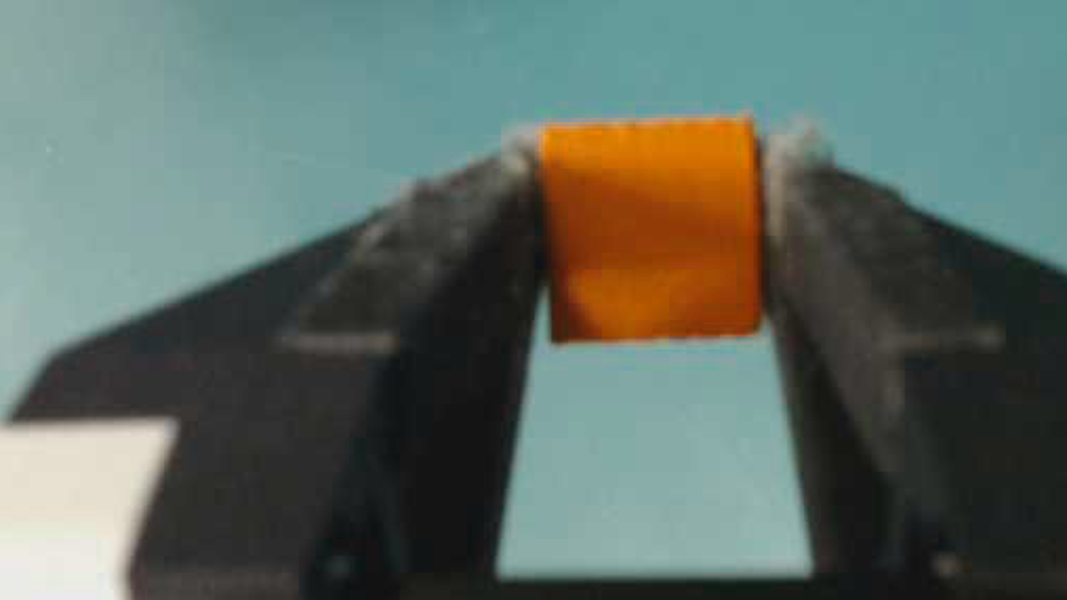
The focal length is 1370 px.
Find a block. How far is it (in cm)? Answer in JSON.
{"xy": [651, 230], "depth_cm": 14.2}
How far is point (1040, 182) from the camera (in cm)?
31.2
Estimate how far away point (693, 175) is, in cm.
14.0
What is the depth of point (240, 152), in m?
0.30
